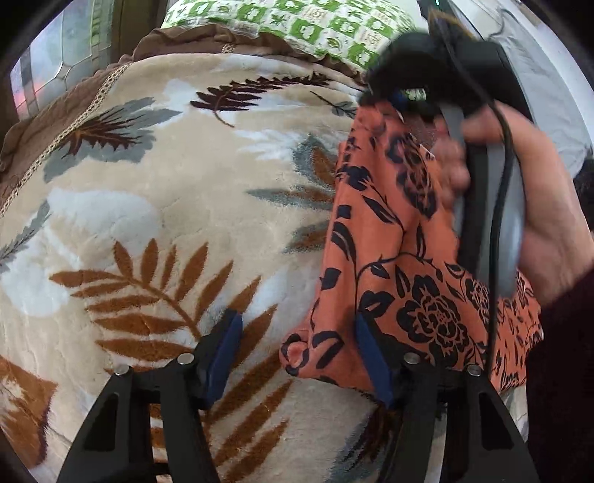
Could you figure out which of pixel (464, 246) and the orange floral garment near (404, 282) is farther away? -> the orange floral garment near (404, 282)
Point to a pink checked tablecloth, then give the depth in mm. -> not found
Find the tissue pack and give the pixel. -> no tissue pack in this image
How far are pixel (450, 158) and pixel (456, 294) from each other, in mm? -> 120 millimetres
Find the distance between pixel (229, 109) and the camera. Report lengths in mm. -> 202 millimetres
